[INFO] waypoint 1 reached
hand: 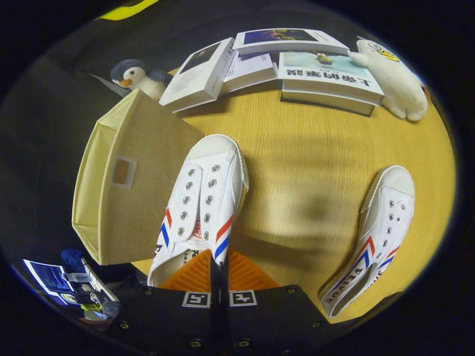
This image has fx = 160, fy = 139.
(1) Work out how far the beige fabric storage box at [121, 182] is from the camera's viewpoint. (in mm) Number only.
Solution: 151
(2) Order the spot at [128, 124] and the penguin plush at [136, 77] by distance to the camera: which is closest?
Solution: spot at [128, 124]
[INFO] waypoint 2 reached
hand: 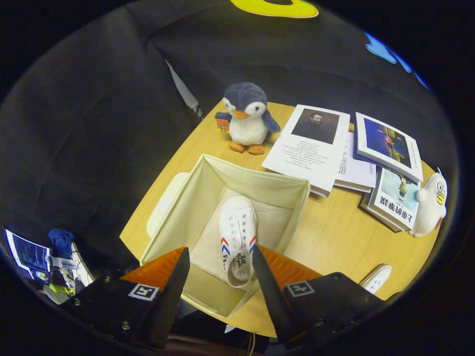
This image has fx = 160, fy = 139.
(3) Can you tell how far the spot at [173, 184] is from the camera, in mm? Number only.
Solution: 507
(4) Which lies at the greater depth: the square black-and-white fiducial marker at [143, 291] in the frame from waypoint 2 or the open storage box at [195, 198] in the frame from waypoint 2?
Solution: open storage box
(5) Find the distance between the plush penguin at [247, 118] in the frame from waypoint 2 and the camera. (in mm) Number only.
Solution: 356
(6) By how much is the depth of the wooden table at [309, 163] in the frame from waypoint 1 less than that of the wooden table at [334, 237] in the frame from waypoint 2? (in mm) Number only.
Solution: 79
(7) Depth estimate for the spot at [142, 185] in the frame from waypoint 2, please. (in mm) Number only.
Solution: 887
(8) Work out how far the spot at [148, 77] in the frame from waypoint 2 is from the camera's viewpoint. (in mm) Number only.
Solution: 585
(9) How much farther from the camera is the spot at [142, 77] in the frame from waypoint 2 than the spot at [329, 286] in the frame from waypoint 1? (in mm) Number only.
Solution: 399
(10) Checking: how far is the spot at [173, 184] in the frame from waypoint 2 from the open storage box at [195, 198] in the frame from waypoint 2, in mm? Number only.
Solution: 240
